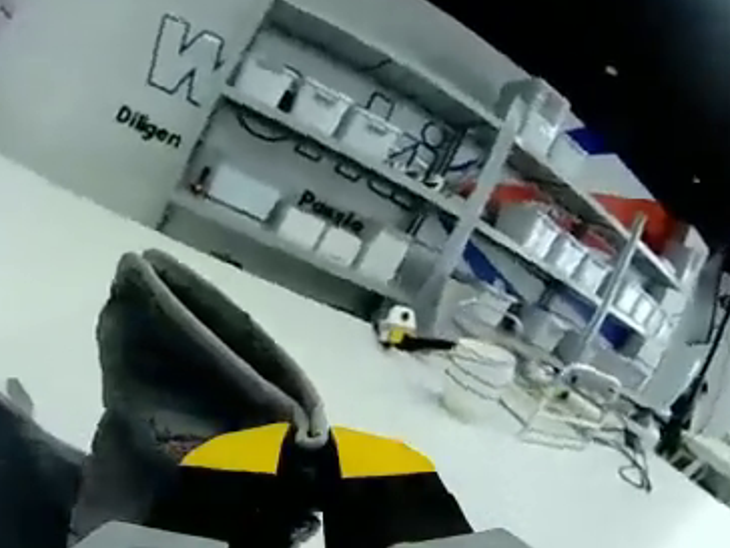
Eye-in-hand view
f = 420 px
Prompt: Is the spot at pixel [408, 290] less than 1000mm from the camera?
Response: No.

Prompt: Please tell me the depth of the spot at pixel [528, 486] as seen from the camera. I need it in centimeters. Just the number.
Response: 54.4

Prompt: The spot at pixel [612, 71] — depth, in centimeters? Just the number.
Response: 229.6

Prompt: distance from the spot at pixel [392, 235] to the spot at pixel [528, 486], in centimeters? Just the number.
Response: 197.9

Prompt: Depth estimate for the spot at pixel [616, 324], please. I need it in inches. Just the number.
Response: 151.6

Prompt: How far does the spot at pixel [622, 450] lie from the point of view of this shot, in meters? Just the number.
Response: 0.953

